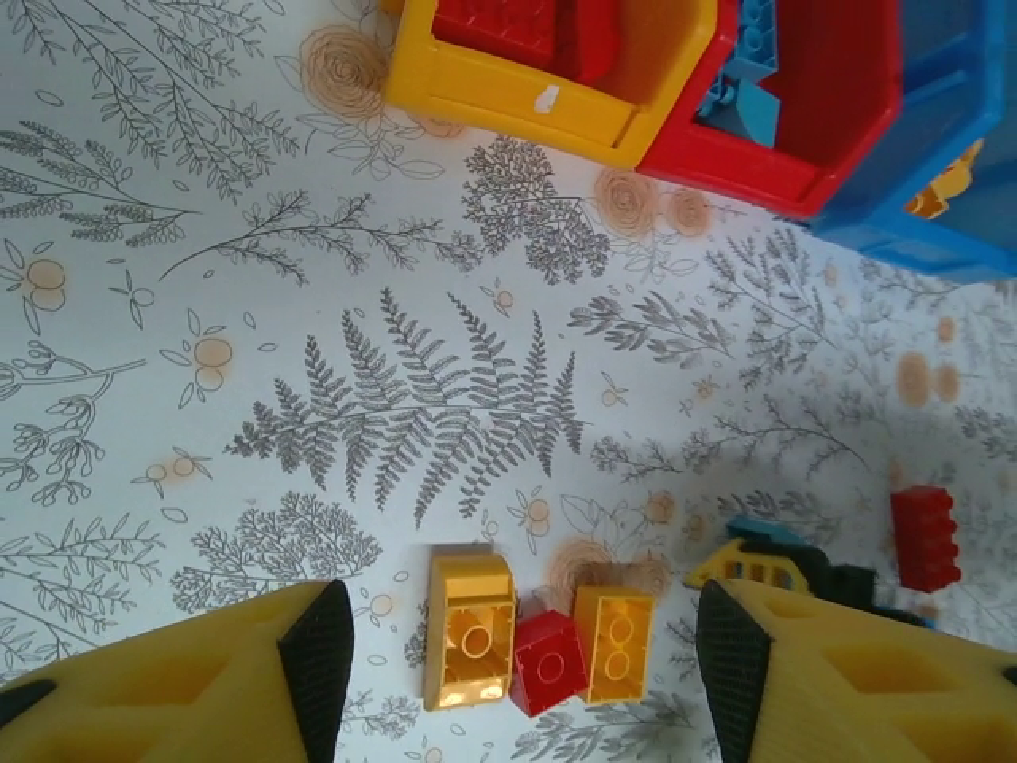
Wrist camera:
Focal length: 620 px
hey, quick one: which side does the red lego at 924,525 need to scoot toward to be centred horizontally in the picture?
left
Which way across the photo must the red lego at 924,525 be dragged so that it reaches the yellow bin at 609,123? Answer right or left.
left
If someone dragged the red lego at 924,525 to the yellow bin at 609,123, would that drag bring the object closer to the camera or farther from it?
closer
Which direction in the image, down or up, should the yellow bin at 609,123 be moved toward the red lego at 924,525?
down
